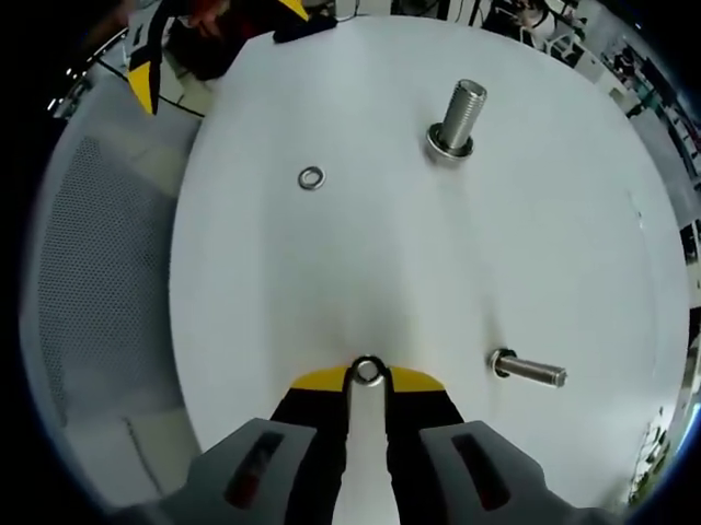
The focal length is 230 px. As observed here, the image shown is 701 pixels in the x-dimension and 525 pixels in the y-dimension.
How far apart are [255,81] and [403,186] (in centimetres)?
23.2

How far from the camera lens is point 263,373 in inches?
4.95

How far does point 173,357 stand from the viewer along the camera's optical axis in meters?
0.133

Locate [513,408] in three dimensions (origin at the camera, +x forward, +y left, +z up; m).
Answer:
(0.113, -0.106, -0.096)

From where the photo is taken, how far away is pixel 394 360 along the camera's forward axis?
0.125 meters

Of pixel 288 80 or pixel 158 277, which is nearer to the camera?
pixel 158 277

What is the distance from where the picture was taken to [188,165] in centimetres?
16.5

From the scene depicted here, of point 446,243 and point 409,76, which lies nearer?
point 446,243

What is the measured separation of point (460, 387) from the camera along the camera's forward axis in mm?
120

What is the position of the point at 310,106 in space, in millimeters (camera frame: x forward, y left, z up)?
(171, 44, 147)

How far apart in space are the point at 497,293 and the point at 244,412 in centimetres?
18.4

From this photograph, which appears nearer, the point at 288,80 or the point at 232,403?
the point at 232,403

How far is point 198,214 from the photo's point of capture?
0.498ft

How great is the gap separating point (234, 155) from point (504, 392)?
0.898 feet

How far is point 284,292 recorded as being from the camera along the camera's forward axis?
13.6 cm

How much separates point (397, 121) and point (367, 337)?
0.166 meters

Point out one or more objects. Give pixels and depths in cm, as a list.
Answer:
- washer [368, 372]: 12.3 cm

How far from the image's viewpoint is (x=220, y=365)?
12.7 cm
